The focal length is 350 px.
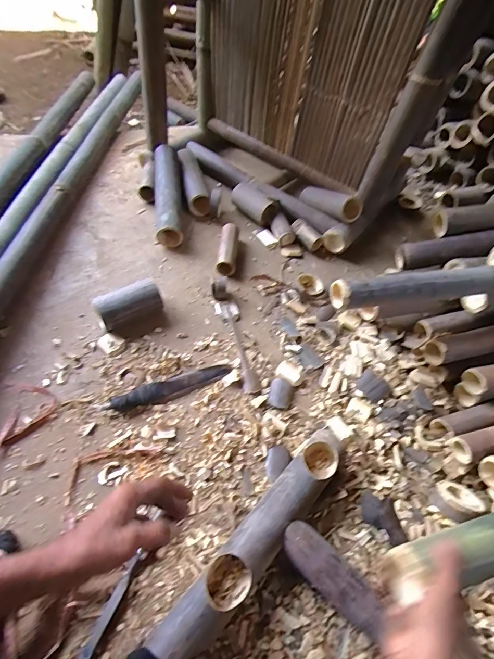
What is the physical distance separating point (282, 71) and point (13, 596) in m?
1.145

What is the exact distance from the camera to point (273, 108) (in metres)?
1.014

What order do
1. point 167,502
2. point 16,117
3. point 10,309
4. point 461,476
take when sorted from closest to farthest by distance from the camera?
point 167,502 → point 461,476 → point 10,309 → point 16,117

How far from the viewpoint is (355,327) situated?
0.870 m

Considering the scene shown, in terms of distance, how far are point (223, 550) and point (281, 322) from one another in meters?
0.494

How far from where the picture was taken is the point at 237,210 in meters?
1.075

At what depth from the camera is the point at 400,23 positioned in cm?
72.5

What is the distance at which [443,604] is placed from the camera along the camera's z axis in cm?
38.4

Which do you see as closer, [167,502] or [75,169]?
[167,502]

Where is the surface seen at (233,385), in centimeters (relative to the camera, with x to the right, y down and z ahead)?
(-2.8, 12.0, 75.4)

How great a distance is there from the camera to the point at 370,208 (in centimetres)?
102.3

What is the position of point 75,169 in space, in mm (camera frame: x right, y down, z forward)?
(-499, -464, 1018)

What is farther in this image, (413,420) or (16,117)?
(16,117)

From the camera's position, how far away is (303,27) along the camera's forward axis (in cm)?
83.7

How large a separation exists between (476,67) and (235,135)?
0.735 metres

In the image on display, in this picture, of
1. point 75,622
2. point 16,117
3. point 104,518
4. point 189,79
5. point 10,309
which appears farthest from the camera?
point 189,79

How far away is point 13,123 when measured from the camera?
148.0 centimetres

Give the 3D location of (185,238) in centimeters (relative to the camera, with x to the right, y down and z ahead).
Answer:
(-17.2, -25.4, 97.7)

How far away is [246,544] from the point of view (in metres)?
0.540

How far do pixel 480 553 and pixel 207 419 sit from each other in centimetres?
46.5

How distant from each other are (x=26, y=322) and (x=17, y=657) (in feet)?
1.898

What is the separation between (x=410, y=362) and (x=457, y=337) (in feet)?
0.366

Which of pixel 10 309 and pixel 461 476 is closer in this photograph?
pixel 461 476
